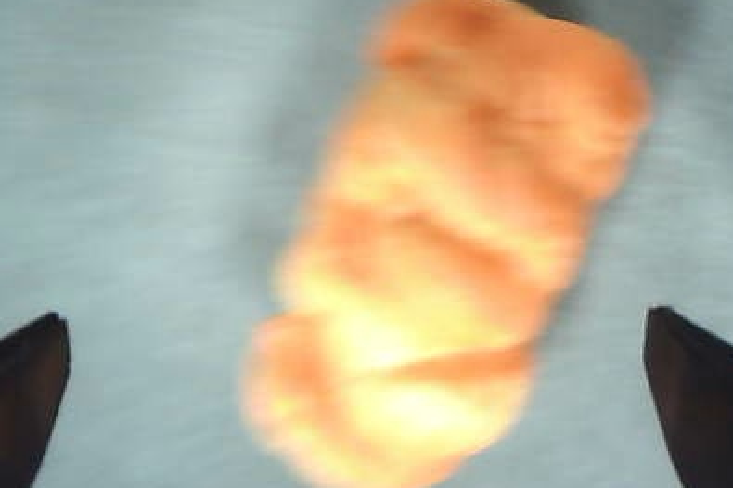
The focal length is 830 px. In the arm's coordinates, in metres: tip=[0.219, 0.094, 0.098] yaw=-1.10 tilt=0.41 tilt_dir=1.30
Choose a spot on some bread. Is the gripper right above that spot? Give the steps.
Bread: at (442, 240)
Spot straight below the gripper: (418, 277)
Offset right in the picture ≈ 0.004 m
Offset up in the picture ≈ 0.007 m
Picture right, in the arm's axes = (cos(yaw), sin(yaw)) = (cos(-1.10), sin(-1.10)) = (0.454, -0.891)
Picture up, in the arm's axes = (-sin(yaw), cos(yaw)) = (0.891, 0.454)
Move = offset right × picture right + offset up × picture up = 0.004 × (0.454, -0.891) + 0.007 × (0.891, 0.454) = (0.008, 0.000) m
Target = tip + move = (0.219, 0.094) + (0.008, 0.000) = (0.227, 0.094) m
Length of the move = √(0.008² + 0.000²) = 0.008 m
Lined up (within 0.02 m)? 0.008 < 0.02, so yes
